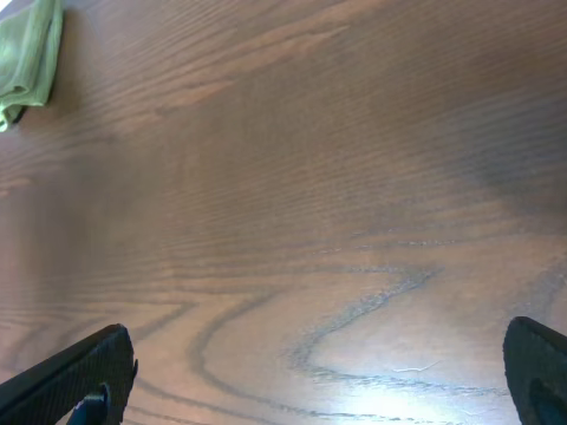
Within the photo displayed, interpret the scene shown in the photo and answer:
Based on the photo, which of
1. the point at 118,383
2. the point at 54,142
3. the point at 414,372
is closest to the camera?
the point at 118,383

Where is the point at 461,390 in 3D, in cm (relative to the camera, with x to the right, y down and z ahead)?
(9.5, 9.5, 19.7)

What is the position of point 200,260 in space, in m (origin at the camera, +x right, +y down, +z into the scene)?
(-0.067, 0.039, 0.319)

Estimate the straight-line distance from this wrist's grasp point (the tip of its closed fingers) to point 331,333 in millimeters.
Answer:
158

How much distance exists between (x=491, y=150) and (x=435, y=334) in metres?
0.108

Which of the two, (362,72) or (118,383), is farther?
(362,72)

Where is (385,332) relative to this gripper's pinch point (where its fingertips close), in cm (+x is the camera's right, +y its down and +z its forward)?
(5.5, 3.7, 13.0)

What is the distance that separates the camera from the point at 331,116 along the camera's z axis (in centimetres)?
26.9

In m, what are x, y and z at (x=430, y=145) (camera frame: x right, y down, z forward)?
(0.089, -0.040, 0.226)

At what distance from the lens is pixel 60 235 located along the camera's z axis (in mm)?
446

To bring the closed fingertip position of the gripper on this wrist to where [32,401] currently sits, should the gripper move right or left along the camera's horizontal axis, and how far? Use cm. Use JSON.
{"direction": "left", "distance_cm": 4.8}

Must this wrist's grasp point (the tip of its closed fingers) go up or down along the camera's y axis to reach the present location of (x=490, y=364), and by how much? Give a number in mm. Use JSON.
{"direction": "down", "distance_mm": 44}

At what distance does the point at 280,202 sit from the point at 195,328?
0.408ft

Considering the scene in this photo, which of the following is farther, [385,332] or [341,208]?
[341,208]

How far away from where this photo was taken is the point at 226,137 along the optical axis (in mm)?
324

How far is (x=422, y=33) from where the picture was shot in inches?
9.41

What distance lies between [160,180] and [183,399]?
7.49 inches

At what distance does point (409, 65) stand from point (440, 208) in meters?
0.096

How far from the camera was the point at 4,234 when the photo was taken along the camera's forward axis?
52.8 cm

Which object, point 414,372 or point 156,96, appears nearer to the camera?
point 414,372

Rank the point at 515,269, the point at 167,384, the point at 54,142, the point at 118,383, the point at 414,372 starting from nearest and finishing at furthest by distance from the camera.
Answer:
the point at 118,383 → the point at 515,269 → the point at 414,372 → the point at 167,384 → the point at 54,142

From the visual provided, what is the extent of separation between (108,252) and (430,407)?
0.323 meters

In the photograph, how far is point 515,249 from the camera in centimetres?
19.2

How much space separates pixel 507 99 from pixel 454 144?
3.7 cm

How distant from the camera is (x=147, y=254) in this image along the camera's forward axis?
0.358m

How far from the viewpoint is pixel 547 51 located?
19.6 centimetres

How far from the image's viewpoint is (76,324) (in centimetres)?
40.4
